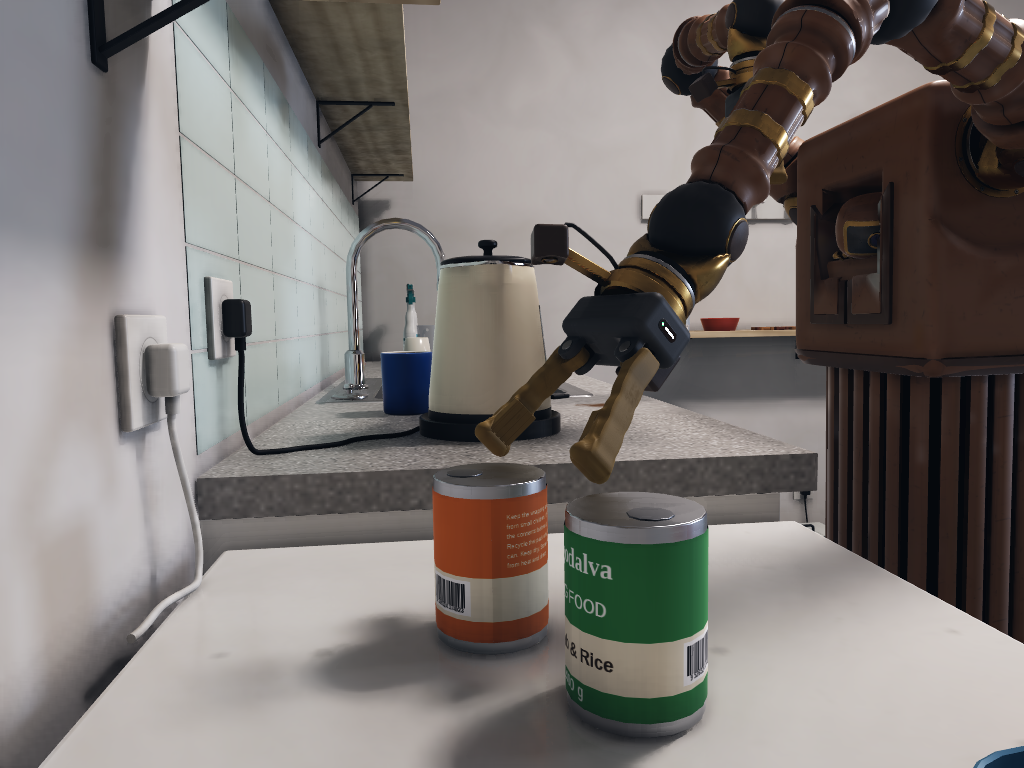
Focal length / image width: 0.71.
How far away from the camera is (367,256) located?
264.5 centimetres

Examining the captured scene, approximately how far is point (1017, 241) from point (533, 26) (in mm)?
2157

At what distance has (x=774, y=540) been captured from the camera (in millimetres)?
664

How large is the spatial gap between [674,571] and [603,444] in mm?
105

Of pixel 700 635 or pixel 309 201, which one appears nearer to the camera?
pixel 700 635

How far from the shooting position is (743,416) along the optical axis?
2.87 m

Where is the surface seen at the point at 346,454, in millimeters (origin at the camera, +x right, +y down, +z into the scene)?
(-181, 77, 799)

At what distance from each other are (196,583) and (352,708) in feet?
0.78

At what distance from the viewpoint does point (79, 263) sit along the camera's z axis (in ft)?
1.53

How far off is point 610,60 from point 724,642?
262.1cm

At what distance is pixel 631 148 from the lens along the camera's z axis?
8.952 ft

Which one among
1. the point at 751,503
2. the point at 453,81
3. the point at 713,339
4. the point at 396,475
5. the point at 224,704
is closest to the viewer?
the point at 224,704

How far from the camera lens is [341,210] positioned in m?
2.05

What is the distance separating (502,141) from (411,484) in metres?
2.19

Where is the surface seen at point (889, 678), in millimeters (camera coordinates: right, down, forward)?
(211, 165, 410)

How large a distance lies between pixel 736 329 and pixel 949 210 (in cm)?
200.0

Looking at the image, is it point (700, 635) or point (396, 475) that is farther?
point (396, 475)

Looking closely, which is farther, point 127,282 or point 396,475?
point 396,475

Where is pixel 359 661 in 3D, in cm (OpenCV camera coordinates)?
(-9.2, 16.7, 44.1)

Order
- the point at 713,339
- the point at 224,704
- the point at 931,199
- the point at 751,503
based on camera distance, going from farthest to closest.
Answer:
the point at 713,339 > the point at 931,199 > the point at 751,503 > the point at 224,704

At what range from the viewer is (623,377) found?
46.3 centimetres

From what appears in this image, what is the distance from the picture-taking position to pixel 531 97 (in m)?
2.67

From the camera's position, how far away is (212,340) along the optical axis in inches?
28.92
